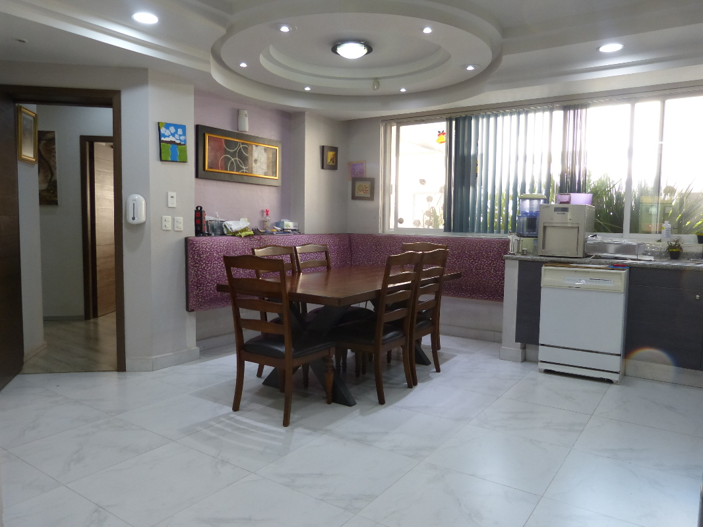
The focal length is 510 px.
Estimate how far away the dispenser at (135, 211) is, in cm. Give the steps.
Opposite edges: (135, 193), (136, 224)
Real size ~ 23.8 cm
Size in pixels = sqrt((136 - 135)**2 + (224 - 193)**2) = 31 px
Depth = focal length * real size / size in pixels = 510 * 23.8 / 31 = 391.5 cm
